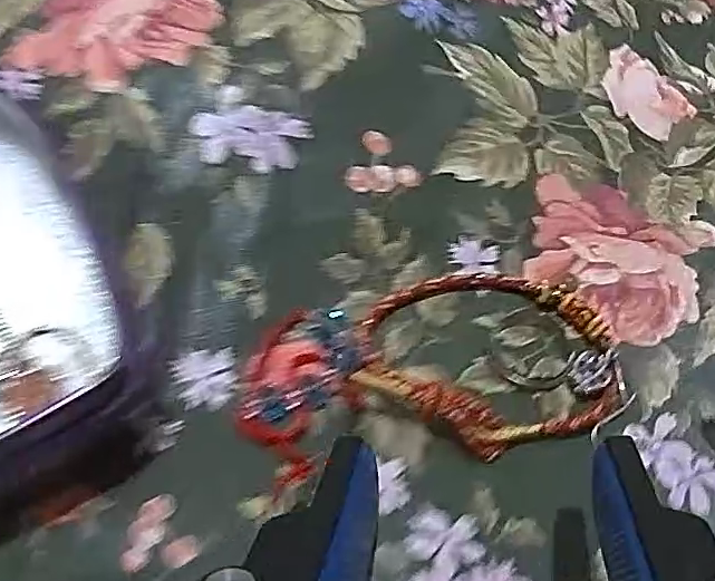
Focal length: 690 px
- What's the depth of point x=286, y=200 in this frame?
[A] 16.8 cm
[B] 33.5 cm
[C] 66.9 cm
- A
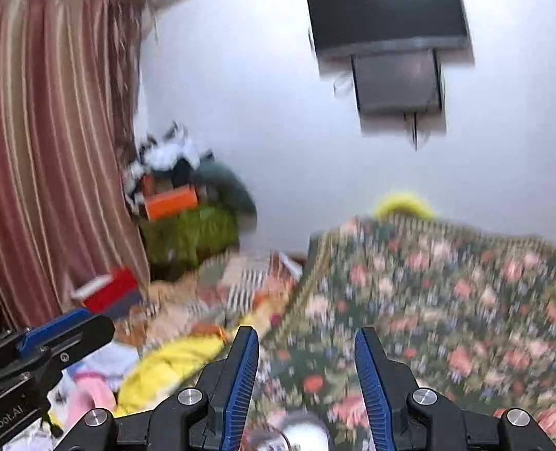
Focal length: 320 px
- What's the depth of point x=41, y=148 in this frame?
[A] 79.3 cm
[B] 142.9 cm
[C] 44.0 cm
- B
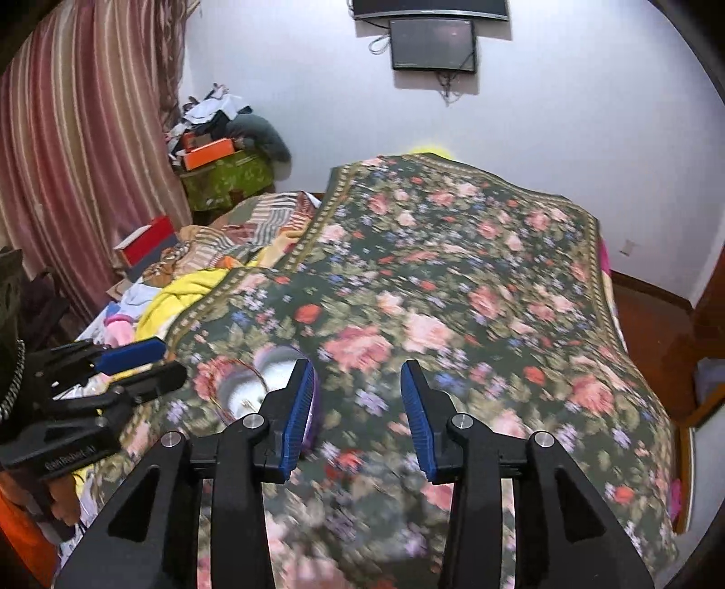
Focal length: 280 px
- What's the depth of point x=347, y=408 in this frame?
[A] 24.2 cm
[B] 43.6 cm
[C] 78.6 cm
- A
